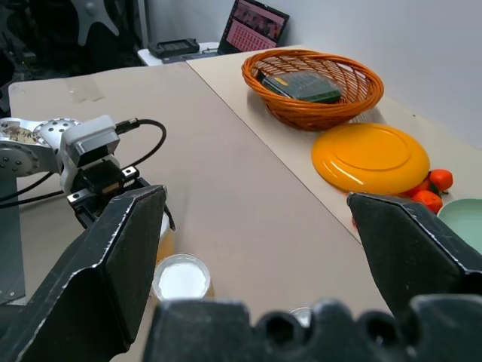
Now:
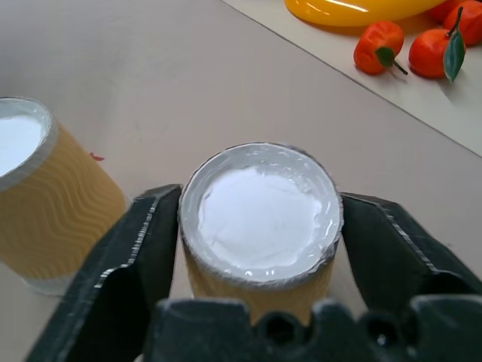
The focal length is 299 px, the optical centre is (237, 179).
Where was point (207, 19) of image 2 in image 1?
[258, 160]
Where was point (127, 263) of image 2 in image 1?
on the gripper
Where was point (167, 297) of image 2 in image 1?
on the gripper
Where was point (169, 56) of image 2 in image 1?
[233, 188]
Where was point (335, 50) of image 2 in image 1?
[342, 204]
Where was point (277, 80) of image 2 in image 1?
[303, 222]
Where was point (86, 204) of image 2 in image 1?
hidden
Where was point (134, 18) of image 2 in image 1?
[208, 149]
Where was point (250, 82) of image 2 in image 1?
[285, 221]
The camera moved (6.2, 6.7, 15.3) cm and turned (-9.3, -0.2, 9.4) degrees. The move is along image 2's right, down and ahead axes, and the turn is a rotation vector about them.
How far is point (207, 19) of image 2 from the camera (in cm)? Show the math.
Match in image 1: (258, 160)
Lens distortion: small
Corrected for the turn = (258, 160) rotated by (9.3, 0.2, -9.4) degrees = (252, 107)
Shift in y = 107 - 19 = 88 px
Pixels from centre = 107 - 179 = -72 px
Depth = (focal length * move down - pixels from centre * move ahead) / shift = (299 * 6.7 - (-72) * 15.3) / 88 = (2003.3 - (-1101.6)) / 88 = 3104.9 / 88 = 35.3 cm
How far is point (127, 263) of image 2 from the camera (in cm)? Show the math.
Match in image 1: it moves with the camera, so can't triangulate
Estimated depth ~ 6.0 cm
